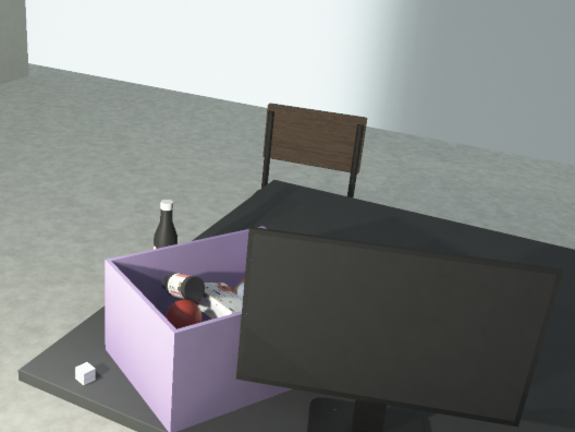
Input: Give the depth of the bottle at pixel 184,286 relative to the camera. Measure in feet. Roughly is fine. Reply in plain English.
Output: Its depth is about 5 ft.
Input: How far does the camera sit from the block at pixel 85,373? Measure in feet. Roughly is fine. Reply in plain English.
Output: Estimated at 4 ft.
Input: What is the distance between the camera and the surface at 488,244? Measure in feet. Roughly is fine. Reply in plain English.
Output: Somewhere near 7 ft.
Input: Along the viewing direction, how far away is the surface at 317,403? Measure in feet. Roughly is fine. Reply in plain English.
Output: Its depth is about 5 ft.
